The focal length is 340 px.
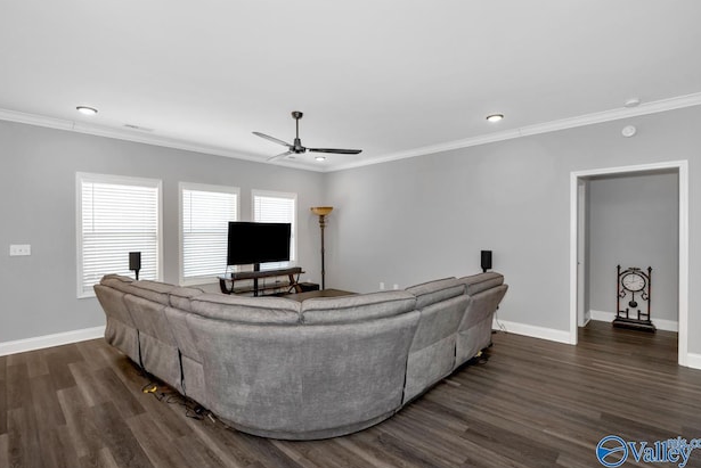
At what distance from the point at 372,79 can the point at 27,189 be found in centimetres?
423

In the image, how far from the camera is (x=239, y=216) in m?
6.01

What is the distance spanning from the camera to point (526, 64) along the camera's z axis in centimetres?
286

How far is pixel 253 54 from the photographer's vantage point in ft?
8.75

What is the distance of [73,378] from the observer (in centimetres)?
331

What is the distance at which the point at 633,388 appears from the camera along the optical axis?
3.08m

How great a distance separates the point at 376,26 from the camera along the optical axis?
7.62 feet

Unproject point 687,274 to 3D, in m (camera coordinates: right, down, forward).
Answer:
(3.53, 0.43, 3.61)

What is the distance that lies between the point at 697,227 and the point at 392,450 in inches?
151

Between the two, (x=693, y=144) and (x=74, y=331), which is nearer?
(x=693, y=144)

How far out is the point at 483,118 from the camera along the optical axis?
4.24 meters

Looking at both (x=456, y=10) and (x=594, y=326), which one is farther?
(x=594, y=326)

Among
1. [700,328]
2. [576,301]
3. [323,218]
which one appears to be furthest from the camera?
[323,218]

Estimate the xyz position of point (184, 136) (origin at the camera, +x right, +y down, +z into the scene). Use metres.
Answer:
(-2.39, -1.40, 4.95)

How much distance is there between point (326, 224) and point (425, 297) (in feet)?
16.2

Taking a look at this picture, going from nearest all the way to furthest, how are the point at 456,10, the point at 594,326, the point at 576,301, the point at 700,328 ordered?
the point at 456,10 < the point at 700,328 < the point at 576,301 < the point at 594,326

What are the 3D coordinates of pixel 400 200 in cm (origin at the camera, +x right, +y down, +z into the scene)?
(89, -58, 609)

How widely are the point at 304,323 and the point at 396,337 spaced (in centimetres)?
63

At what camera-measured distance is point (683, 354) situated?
3612mm

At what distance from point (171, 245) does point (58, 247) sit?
1311 mm

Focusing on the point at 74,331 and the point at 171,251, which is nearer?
the point at 74,331

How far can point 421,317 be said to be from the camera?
2.49 metres

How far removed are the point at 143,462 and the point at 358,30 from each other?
10.2 ft
